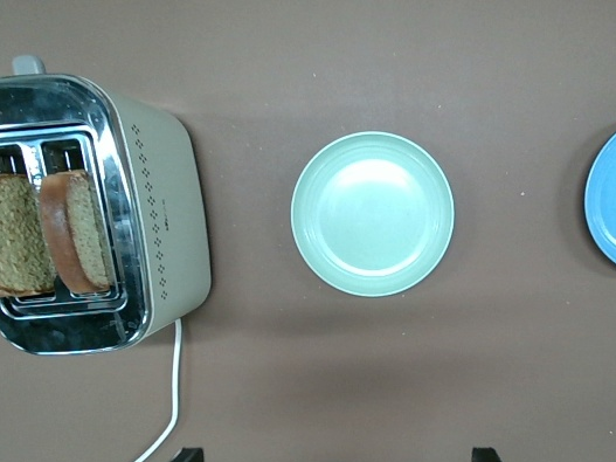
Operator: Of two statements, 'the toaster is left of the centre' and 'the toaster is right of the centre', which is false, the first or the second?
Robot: the second
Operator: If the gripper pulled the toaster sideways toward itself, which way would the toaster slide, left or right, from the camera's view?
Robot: right
